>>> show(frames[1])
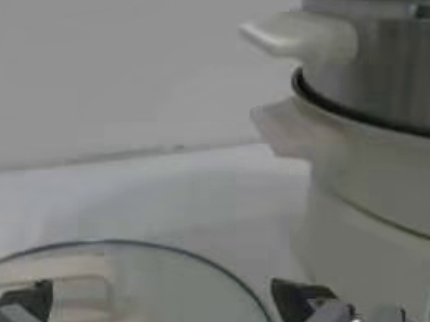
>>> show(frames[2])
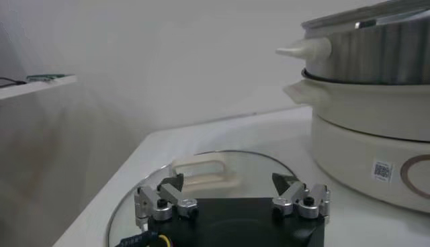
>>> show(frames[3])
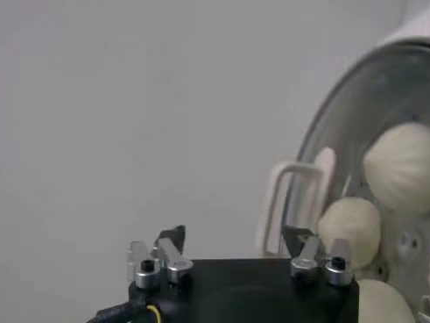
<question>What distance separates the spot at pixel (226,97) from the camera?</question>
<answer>55.6 centimeters</answer>
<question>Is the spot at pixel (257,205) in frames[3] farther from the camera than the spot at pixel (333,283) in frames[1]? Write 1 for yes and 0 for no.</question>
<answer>1</answer>
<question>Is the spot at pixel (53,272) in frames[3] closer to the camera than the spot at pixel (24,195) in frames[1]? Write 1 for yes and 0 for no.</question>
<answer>1</answer>
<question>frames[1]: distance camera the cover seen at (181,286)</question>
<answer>41.7 centimeters</answer>
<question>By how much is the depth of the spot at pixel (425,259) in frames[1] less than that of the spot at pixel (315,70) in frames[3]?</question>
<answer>26.8 centimeters</answer>
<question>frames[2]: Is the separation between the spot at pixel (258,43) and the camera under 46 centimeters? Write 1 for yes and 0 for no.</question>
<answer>0</answer>
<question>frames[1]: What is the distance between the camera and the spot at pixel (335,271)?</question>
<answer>35.8 centimeters</answer>
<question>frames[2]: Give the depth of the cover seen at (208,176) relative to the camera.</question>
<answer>34.4 centimeters</answer>
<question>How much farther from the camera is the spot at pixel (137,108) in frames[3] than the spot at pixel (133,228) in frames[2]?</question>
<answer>21.6 centimeters</answer>
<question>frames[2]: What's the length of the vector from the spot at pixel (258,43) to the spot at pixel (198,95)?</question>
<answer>22.7 centimeters</answer>
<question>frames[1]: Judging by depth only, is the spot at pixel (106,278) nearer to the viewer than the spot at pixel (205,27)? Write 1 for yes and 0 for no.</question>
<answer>1</answer>
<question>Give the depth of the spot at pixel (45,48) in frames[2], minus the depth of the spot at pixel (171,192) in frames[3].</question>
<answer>10.6 centimeters</answer>
